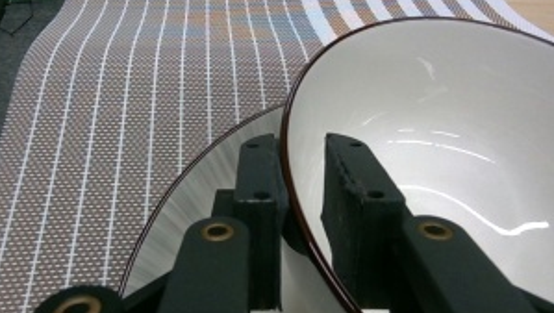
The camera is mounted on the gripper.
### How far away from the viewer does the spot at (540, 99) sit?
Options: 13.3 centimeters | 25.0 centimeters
13.3 centimeters

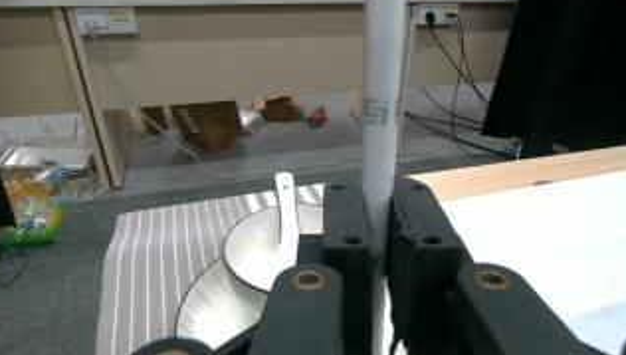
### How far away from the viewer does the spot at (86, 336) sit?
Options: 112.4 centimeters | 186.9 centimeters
112.4 centimeters

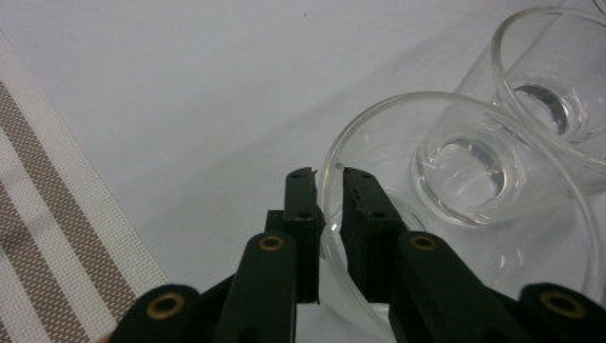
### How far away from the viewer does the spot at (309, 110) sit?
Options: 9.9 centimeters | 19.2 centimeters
19.2 centimeters

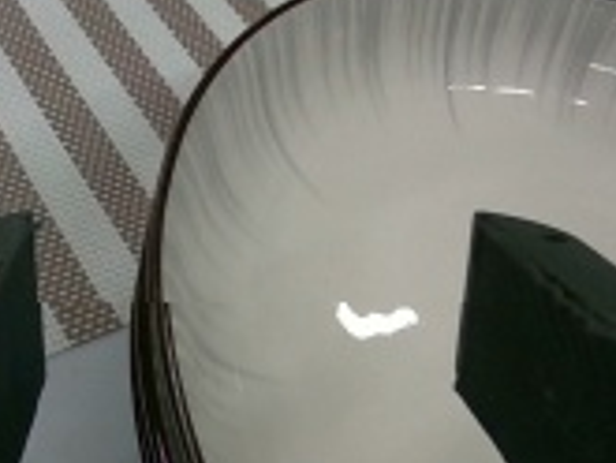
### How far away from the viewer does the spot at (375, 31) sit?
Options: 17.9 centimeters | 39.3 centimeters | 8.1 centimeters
17.9 centimeters

